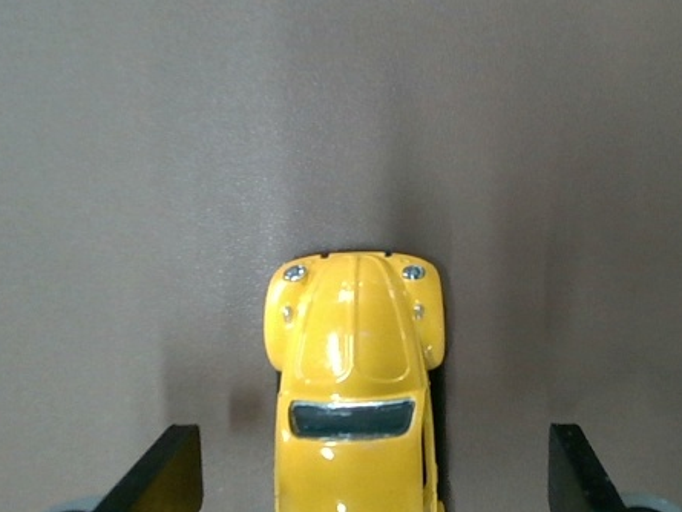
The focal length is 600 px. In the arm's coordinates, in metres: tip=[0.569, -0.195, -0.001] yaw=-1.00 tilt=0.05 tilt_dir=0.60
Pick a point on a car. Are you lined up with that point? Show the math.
Car: at (356, 422)
Going straight down, the gripper lands at: (376, 436)
Offset right in the image ≈ -0.002 m
Offset up in the image ≈ 0.015 m
Image right, in the arm's axes = (cos(yaw), sin(yaw)) = (cos(-1.00), sin(-1.00)) = (0.540, -0.841)
Image up, in the arm's axes = (-sin(yaw), cos(yaw)) = (0.841, 0.540)
Move = offset right × image right + offset up × image up = -0.002 × (0.540, -0.841) + 0.015 × (0.841, 0.540) = (0.012, 0.010) m
Target = tip + move = (0.569, -0.195) + (0.012, 0.010) = (0.581, -0.185) m
Distance to move = √(0.012² + 0.010²) = 0.016 m
Lined up (within 0.02 m)? 0.016 < 0.02, so yes
